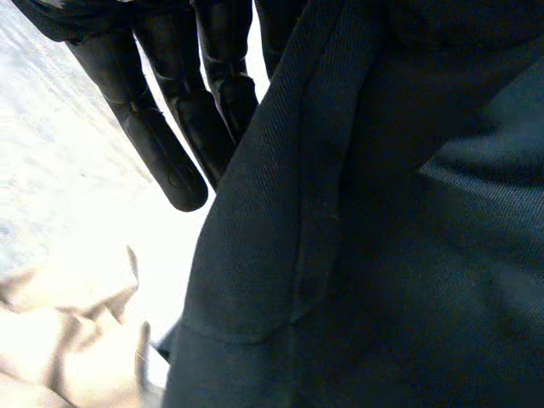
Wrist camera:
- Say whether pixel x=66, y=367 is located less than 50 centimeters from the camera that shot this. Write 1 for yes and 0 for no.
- 1
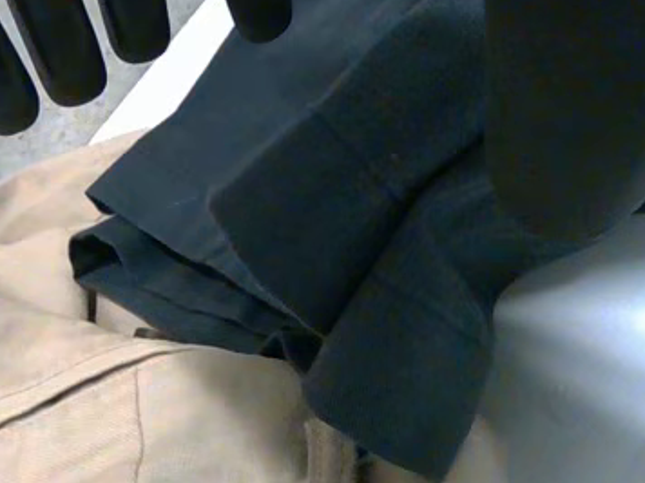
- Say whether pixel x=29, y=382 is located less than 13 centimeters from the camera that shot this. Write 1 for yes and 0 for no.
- 0
